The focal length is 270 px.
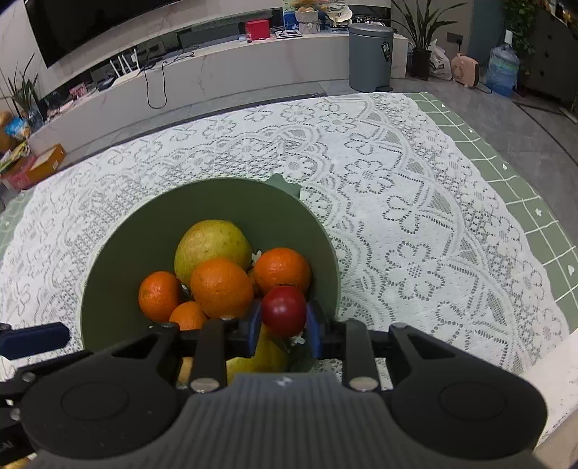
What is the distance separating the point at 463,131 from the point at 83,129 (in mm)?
2078

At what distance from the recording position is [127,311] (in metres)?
0.208

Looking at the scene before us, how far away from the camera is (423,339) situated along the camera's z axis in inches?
3.04

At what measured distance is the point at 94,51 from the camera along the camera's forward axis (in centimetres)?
114.2

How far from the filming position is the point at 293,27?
132.7 centimetres

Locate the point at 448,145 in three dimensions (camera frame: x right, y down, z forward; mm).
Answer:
(263, -156, 357)

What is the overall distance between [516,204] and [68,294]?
24.71 inches

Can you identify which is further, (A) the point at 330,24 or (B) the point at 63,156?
(B) the point at 63,156

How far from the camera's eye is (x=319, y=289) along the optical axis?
0.195 metres

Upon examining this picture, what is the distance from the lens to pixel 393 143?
1.197 feet

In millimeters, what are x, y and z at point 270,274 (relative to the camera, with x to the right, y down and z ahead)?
(-10, 23, 199)

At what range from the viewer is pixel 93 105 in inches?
50.05

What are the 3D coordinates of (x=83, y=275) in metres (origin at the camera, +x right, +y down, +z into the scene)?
(-0.269, 0.044, 0.286)

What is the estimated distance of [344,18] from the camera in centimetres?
124.3

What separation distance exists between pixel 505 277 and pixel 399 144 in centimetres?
24.3

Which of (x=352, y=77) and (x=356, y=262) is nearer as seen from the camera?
(x=356, y=262)

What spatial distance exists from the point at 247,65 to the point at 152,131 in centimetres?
68.4

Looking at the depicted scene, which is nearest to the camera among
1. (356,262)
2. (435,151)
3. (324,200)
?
(356,262)

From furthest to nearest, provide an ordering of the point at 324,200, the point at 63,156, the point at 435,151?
the point at 63,156
the point at 435,151
the point at 324,200

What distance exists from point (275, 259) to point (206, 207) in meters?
0.086

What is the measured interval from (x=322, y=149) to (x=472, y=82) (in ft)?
6.476

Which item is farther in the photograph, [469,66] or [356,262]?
[469,66]

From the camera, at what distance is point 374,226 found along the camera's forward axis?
282 mm
